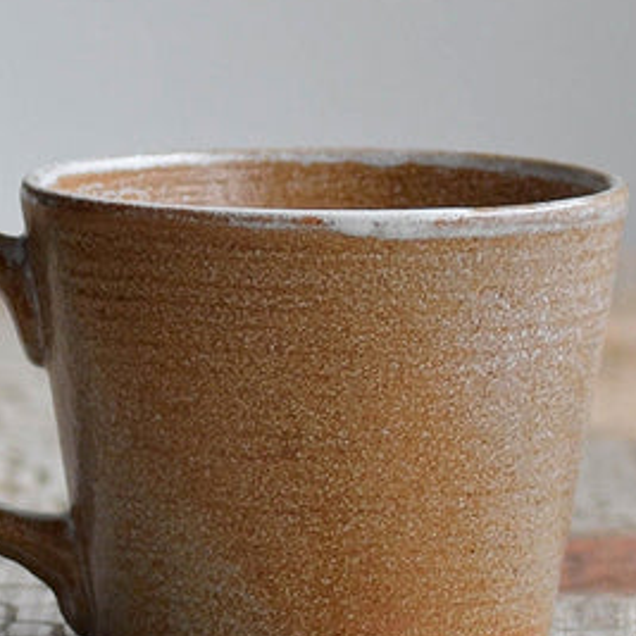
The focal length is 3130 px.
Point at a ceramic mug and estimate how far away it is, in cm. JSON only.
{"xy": [284, 401], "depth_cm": 45.8}
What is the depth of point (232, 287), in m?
0.45
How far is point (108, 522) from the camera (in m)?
0.48
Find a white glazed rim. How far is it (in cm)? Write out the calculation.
Location: (360, 220)
Opposite edges: (22, 182), (622, 201)
Apparent span = √((622 - 22)² + (201 - 182)²) = 600 px
Actual span ≈ 8.8 cm
Depth = focal length · actual span / apparent span = 3130 · 8.8 / 600 = 45.9 cm
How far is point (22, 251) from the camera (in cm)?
48.1
